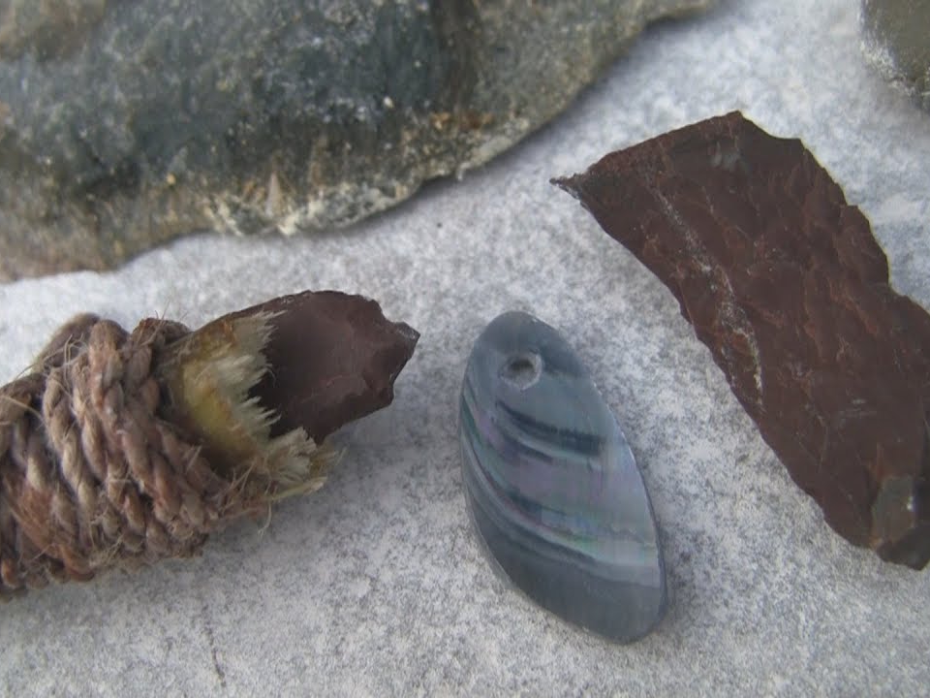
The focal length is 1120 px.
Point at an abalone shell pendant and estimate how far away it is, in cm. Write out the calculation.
Position in the image: (557, 484)
Endpoints: (490, 325), (624, 640)
Span in the image = sqrt((624 - 490)^2 + (640 - 325)^2) = 342 px
Physical span: about 4.4 cm
Distance = focal length * physical span / span in the image = 1120 * 4.4 / 342 = 14.4 cm
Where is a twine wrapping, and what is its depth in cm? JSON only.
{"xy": [75, 467], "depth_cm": 13.2}
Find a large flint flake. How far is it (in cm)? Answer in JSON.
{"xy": [795, 321], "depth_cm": 14.7}
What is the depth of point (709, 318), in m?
0.151
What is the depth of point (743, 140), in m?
0.154
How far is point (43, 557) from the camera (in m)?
0.138
